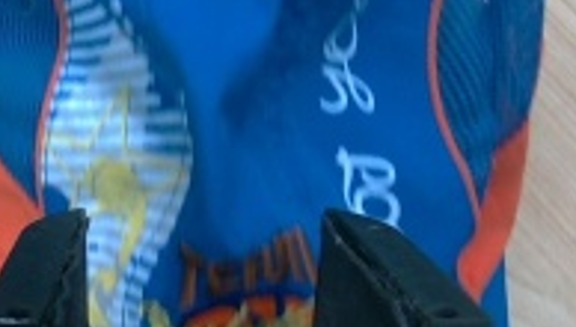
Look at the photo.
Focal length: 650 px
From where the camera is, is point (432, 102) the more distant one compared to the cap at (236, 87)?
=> yes
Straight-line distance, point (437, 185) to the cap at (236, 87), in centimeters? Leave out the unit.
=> 6
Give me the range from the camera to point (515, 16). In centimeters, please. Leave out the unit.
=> 16
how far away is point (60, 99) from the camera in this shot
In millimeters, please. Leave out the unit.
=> 135
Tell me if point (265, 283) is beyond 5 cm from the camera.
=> yes
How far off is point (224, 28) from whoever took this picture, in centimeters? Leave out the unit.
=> 11
